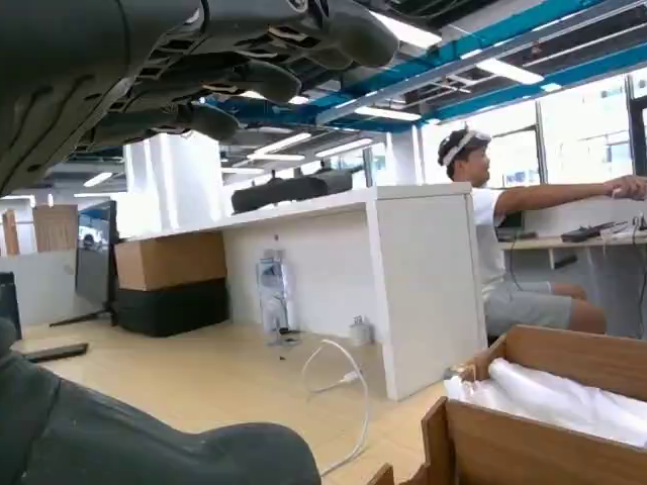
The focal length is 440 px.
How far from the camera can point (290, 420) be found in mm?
476

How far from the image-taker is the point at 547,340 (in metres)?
0.247

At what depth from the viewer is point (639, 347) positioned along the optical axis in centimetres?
22.0

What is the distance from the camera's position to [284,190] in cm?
71.1
